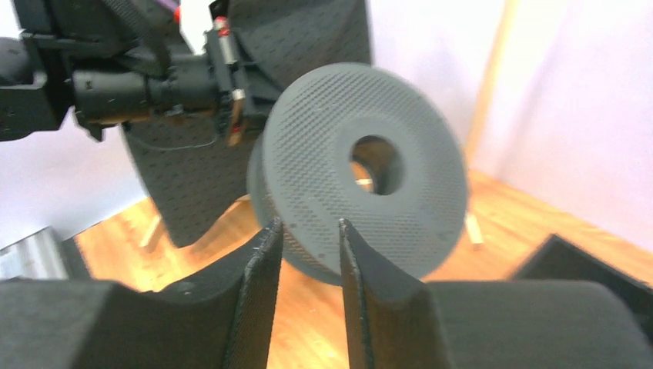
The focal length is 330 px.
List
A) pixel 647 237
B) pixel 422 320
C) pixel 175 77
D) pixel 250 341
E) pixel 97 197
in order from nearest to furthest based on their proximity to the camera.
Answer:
pixel 422 320 → pixel 250 341 → pixel 175 77 → pixel 647 237 → pixel 97 197

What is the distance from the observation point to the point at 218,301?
0.067 meters

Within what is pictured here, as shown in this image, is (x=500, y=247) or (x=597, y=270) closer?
(x=597, y=270)

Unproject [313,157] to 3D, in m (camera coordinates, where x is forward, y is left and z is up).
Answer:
(0.263, 0.008, 0.019)

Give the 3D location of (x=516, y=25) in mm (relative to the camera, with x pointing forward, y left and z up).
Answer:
(530, -312, 254)

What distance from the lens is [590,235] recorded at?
22.74 inches

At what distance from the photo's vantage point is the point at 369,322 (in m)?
0.072

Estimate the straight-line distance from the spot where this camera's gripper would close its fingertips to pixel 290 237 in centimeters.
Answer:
9.7

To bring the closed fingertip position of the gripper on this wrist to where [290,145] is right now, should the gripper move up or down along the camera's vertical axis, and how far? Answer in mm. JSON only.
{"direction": "up", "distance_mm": 48}

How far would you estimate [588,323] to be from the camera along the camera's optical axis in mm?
31

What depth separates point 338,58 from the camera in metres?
0.581

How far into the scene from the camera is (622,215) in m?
0.554

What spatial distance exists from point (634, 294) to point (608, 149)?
8.73 inches

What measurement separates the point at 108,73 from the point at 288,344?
1.337 feet

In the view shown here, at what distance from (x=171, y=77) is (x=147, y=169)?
0.231 metres

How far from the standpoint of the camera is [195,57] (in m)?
0.293

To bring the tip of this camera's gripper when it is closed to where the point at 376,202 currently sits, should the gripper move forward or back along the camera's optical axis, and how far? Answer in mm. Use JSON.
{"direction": "forward", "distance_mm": 126}

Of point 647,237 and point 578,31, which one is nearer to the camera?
point 578,31

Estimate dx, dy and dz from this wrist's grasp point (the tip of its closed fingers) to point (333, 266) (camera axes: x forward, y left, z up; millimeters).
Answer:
(95, -14, -42)

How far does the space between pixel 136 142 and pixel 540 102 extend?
63.6 centimetres

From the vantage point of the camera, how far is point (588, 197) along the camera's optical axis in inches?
22.74

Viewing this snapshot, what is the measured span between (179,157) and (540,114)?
60.3 cm

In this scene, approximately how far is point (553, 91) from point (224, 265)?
0.627m

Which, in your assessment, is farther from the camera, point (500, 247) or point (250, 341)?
point (500, 247)

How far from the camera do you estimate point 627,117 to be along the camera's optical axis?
48.3cm

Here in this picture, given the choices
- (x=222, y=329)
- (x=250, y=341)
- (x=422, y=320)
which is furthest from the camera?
(x=250, y=341)

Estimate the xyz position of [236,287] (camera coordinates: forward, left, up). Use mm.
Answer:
(80, 21, -25)
